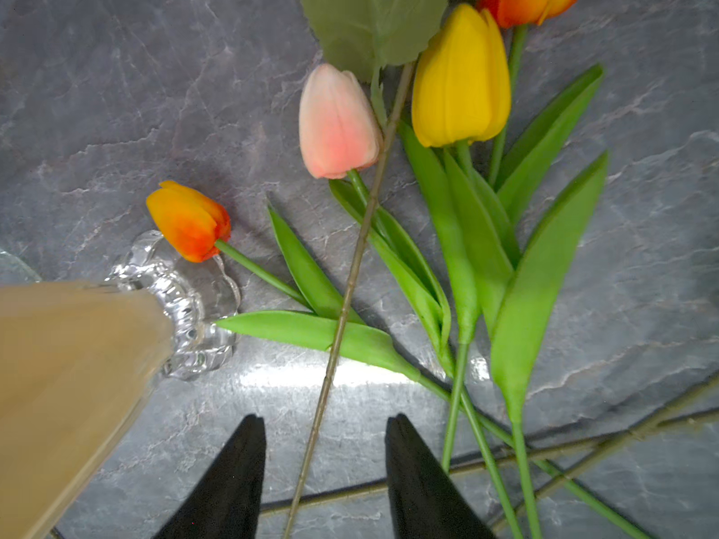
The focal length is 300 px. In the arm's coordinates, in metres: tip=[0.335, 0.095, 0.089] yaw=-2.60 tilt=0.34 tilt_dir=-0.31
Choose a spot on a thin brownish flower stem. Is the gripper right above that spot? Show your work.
Thin brownish flower stem: pixel (349, 298)
Going straight down, the gripper lands at: (353, 339)
Error right in the image ≈ -0.001 m
Error up in the image ≈ 0.023 m
Image right, in the arm's axes = (cos(yaw), sin(yaw)) = (cos(-2.60), sin(-2.60)) = (-0.857, -0.516)
Image up, in the arm's axes = (-sin(yaw), cos(yaw)) = (0.516, -0.857)
Move = error right × image right + error up × image up = -0.001 × (-0.857, -0.516) + 0.023 × (0.516, -0.857) = (0.013, -0.019) m
Goal = tip + move = (0.335, 0.095) + (0.013, -0.019) = (0.348, 0.076) m
Length of the move = √(0.013² + (-0.019)²) = 0.023 m
Lined up (within 0.02 m)? 0.023 ≥ 0.02, so no
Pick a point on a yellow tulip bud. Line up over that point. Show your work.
Yellow tulip bud: pixel (461, 78)
Going straight down, the gripper lands at: (353, 339)
Error right in the image ≈ 0.040 m
Error up in the image ≈ 0.107 m
Image right, in the arm's axes = (cos(yaw), sin(yaw)) = (cos(-2.60), sin(-2.60)) = (-0.857, -0.516)
Image up, in the arm's axes = (-sin(yaw), cos(yaw)) = (0.516, -0.857)
Move = error right × image right + error up × image up = 0.040 × (-0.857, -0.516) + 0.107 × (0.516, -0.857) = (0.021, -0.112) m
Goal = tip + move = (0.335, 0.095) + (0.021, -0.112) = (0.356, -0.017) m
Length of the move = √(0.021² + (-0.112)²) = 0.114 m
Lined up before moving (within 0.02 m)? 0.114 ≥ 0.02, so no
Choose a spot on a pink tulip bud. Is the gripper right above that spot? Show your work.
Pink tulip bud: pixel (335, 125)
Going straight down, the gripper lands at: (353, 339)
Error right in the image ≈ -0.007 m
Error up in the image ≈ 0.095 m
Image right, in the arm's axes = (cos(yaw), sin(yaw)) = (cos(-2.60), sin(-2.60)) = (-0.857, -0.516)
Image up, in the arm's axes = (-sin(yaw), cos(yaw)) = (0.516, -0.857)
Move = error right × image right + error up × image up = -0.007 × (-0.857, -0.516) + 0.095 × (0.516, -0.857) = (0.055, -0.078) m
Goal = tip + move = (0.335, 0.095) + (0.055, -0.078) = (0.390, 0.017) m
Length of the move = √(0.055² + (-0.078)²) = 0.095 m
Lined up (within 0.02 m)? 0.095 ≥ 0.02, so no
